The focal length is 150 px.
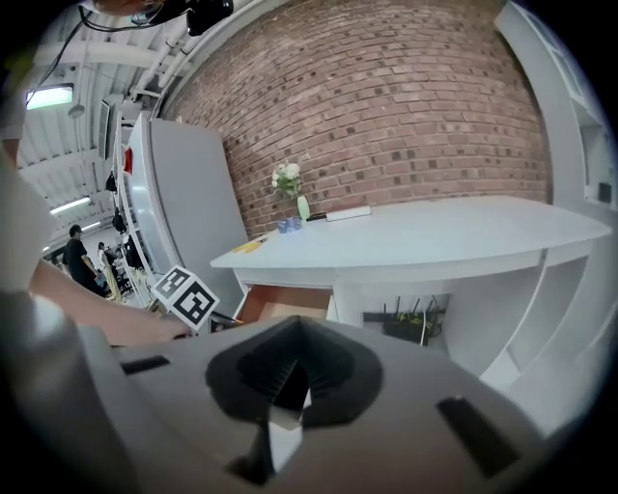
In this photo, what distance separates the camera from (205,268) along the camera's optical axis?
66.0 cm

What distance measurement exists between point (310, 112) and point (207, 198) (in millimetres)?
722

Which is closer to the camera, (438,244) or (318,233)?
(438,244)

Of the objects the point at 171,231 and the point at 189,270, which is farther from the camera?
the point at 189,270

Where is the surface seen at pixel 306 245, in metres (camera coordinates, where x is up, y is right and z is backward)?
(0.001, 0.001, -0.324)

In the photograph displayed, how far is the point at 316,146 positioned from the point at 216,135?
2.194 feet

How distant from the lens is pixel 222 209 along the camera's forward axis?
0.791 metres

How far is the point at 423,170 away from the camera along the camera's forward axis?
530 millimetres

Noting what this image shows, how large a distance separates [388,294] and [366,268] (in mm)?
595

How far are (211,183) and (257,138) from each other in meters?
0.388

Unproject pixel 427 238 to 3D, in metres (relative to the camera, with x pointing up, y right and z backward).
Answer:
(0.012, 0.203, -0.203)

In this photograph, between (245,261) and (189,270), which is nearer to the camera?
(245,261)

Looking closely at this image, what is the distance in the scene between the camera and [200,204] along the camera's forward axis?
2.160 ft

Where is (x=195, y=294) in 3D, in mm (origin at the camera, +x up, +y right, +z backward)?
(-74, -166, -182)

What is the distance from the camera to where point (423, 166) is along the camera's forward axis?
1.715 ft

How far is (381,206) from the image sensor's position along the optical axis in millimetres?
624

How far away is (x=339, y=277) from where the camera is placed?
0.279 metres

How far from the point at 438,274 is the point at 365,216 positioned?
0.319 m

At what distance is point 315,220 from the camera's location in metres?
0.648

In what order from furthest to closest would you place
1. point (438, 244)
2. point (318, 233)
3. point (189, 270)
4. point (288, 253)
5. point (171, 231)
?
point (189, 270) > point (171, 231) > point (318, 233) > point (288, 253) > point (438, 244)

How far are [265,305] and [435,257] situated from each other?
0.506m

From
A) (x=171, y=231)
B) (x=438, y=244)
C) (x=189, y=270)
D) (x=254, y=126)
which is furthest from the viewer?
(x=254, y=126)

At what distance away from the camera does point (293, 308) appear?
17.61 inches
